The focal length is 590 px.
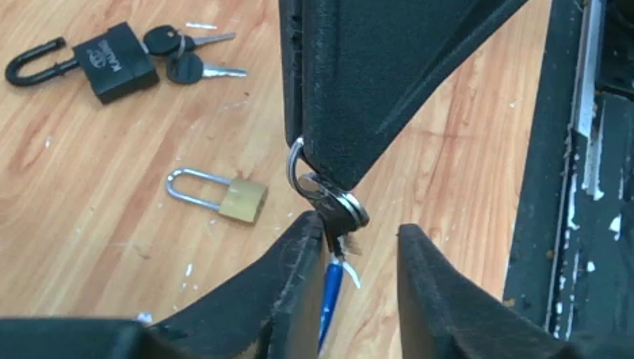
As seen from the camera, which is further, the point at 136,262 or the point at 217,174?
the point at 217,174

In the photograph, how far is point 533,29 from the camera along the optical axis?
523mm

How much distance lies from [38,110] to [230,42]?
0.523 ft

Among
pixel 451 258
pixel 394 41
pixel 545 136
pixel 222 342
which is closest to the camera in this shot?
pixel 222 342

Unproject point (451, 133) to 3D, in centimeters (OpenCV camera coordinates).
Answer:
(11.0, -3.7, 46.6)

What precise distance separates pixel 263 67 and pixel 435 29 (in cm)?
39.2

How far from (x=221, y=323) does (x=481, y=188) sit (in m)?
0.388

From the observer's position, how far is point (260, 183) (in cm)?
42.8

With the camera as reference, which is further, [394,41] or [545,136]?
[545,136]

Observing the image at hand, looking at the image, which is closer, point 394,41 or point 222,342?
point 222,342

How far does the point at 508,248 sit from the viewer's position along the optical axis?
420mm

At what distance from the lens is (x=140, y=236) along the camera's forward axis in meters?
0.418

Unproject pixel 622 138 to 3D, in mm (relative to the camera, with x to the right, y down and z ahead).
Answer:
(255, -34, 467)

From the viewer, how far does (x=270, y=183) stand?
0.440 meters

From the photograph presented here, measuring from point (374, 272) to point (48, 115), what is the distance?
276 millimetres

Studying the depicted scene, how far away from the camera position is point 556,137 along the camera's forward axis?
1.547ft

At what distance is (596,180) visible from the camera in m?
0.450

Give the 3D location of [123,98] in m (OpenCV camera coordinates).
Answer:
(-0.151, -0.065, 0.473)

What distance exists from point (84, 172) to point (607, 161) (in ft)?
1.331

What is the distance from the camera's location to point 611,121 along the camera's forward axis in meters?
0.477

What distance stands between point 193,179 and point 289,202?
73 millimetres

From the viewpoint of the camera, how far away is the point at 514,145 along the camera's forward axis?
46.2 cm

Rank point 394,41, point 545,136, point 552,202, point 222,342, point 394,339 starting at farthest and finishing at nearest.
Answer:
point 545,136
point 552,202
point 394,339
point 394,41
point 222,342
